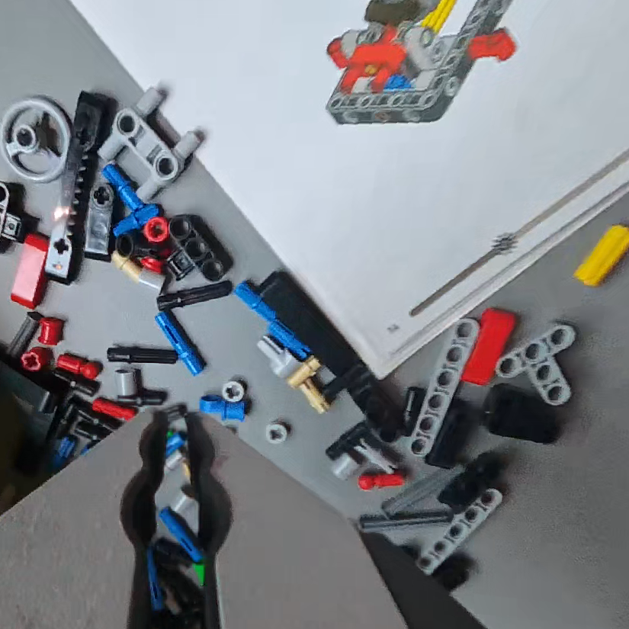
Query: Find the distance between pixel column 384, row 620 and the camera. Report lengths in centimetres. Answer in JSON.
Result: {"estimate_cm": 7.7}
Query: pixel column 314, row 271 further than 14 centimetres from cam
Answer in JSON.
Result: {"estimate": true}
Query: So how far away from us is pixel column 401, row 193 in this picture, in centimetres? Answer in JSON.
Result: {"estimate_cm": 20.9}
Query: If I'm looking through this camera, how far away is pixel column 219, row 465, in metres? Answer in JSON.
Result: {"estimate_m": 0.107}
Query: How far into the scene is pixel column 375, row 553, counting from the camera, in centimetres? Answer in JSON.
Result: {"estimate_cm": 9.0}
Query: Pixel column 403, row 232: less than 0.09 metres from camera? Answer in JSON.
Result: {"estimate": false}
